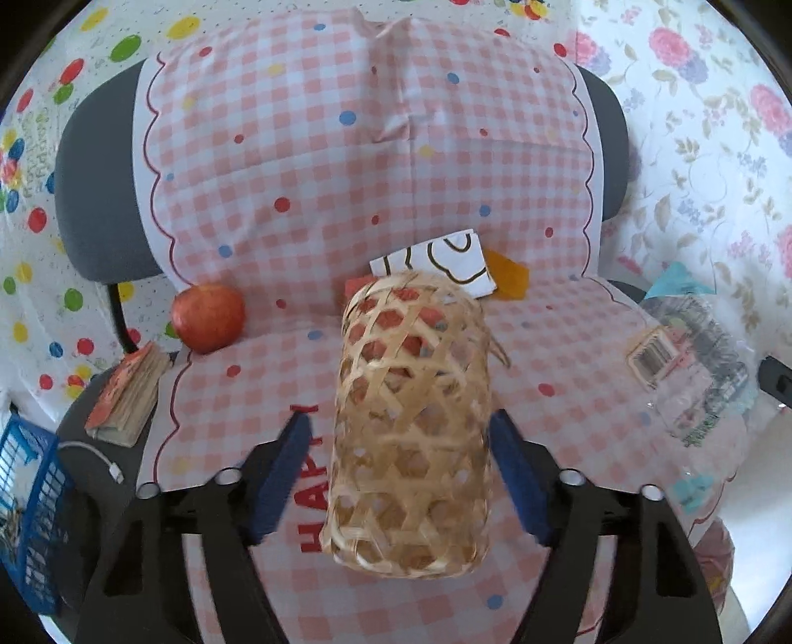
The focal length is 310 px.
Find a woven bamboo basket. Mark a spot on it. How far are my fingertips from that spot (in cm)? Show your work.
Where the fingertips would meet: pixel (397, 417), depth ≈ 13.1 cm
Woven bamboo basket: pixel (411, 446), depth ≈ 9.9 cm
Ahead = object depth − fingertip depth = 9.9 − 13.1 = -3.2 cm
Right of the fingertips ≈ 0.5 cm
Down from the fingertips ≈ 0.2 cm
Distance = √(ahead² + right² + down²) = √((-3.2)² + 0.5² + 0.2²) = 3.2 cm
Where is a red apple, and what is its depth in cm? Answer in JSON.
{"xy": [208, 317], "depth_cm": 25.2}
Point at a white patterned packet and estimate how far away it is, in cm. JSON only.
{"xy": [441, 263], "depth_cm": 31.7}
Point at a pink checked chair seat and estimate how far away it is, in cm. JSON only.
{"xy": [248, 397], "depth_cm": 22.4}
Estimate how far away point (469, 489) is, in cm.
9.5
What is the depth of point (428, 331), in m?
0.13
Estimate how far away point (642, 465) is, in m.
0.16
